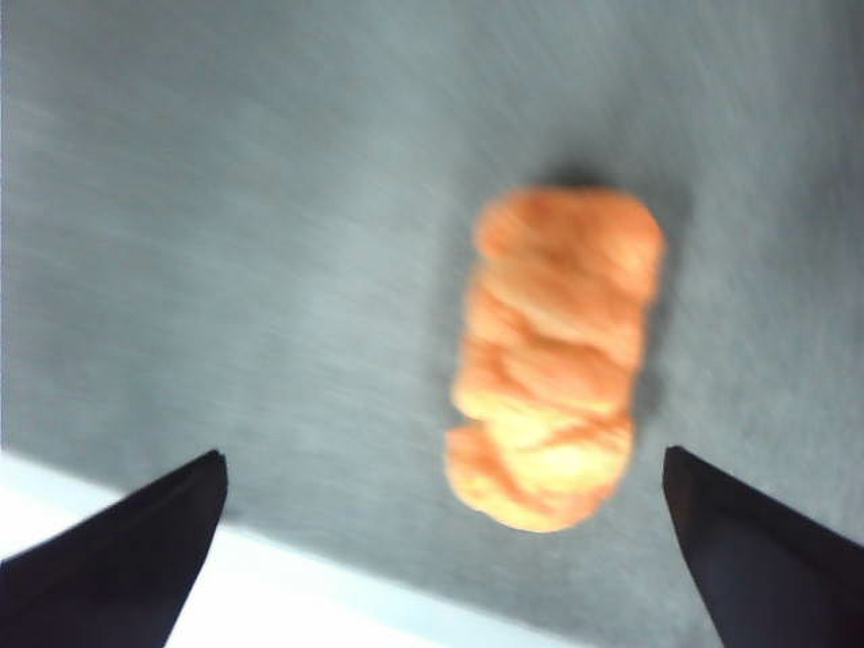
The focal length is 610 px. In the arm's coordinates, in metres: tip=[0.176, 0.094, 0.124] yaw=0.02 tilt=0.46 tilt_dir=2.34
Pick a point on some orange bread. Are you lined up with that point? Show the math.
Orange bread: pixel (555, 358)
Going straight down, the gripper lands at: (514, 410)
Gap right in the image ≈ 0.012 m
Gap up in the image ≈ 0.017 m
Image right, in the arm's axes = (cos(yaw), sin(yaw)) = (cos(0.02), sin(0.02)) = (1.000, 0.020)
Image up, in the arm's axes = (-sin(yaw), cos(yaw)) = (-0.020, 1.000)
Move = gap right × image right + gap up × image up = 0.012 × (1.000, 0.020) + 0.017 × (-0.020, 1.000) = (0.012, 0.017) m
Goal = tip + move = (0.176, 0.094) + (0.012, 0.017) = (0.188, 0.111) m
Length of the move = √(0.012² + 0.017²) = 0.021 m
Lined up (within 0.02 m)? 0.021 ≥ 0.02, so no
